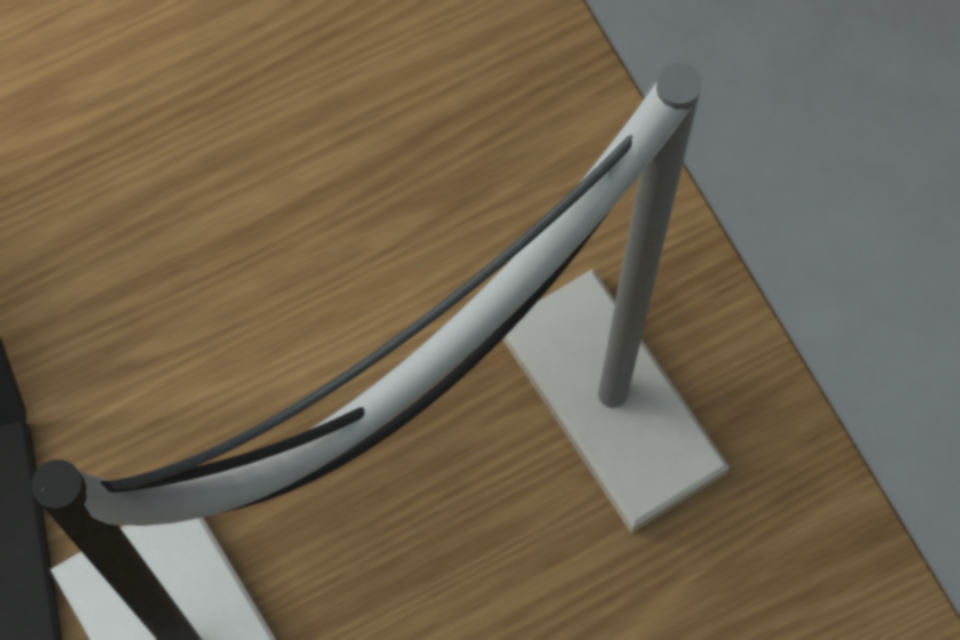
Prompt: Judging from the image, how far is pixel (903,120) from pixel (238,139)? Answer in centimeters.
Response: about 99.5 centimeters

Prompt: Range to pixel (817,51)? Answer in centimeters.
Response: about 183.5 centimeters

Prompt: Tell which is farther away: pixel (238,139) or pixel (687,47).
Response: pixel (687,47)

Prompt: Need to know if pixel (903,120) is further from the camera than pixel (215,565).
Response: yes

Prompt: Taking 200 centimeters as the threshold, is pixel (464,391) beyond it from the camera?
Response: no

